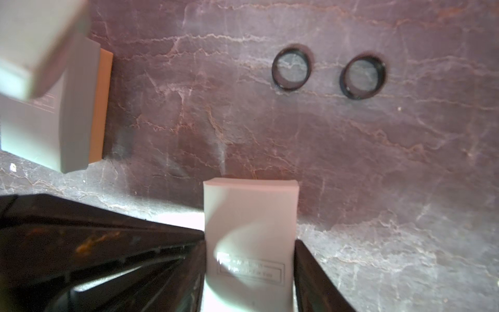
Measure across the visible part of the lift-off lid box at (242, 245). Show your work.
Physical size ≈ 4.6 cm
Edges: (206, 244), (294, 247)
Apparent size = √((294 - 206)² + (247 - 244)²) = 88 px
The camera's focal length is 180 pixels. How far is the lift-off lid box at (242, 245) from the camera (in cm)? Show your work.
Depth = focal length · physical size / apparent size = 180 · 4.6 / 88 = 9.4 cm
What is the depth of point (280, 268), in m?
0.086
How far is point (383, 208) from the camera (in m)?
0.114
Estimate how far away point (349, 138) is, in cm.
11.2
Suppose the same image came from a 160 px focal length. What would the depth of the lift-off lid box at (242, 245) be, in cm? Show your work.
Depth = focal length · physical size / apparent size = 160 · 4.6 / 88 = 8.4 cm
